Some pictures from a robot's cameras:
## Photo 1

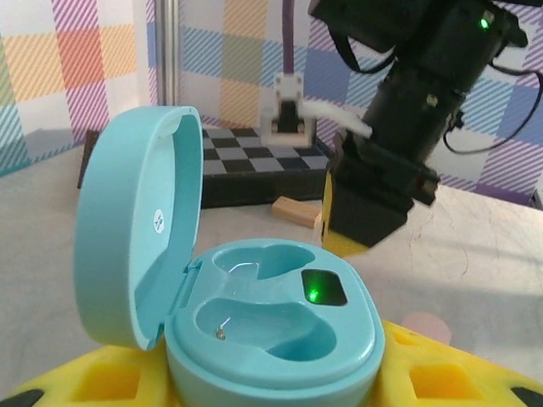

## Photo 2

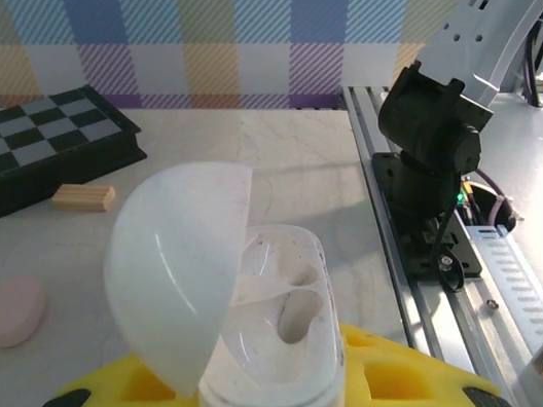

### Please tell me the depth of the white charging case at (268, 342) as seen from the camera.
0.059m.

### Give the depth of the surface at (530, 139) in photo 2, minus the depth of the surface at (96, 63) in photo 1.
-0.119m.

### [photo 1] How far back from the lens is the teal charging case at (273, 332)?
0.074m.

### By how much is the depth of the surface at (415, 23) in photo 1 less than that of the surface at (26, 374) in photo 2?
0.064m.

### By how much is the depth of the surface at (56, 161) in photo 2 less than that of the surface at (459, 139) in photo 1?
0.244m.

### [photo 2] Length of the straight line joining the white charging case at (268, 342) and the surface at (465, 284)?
0.361m.

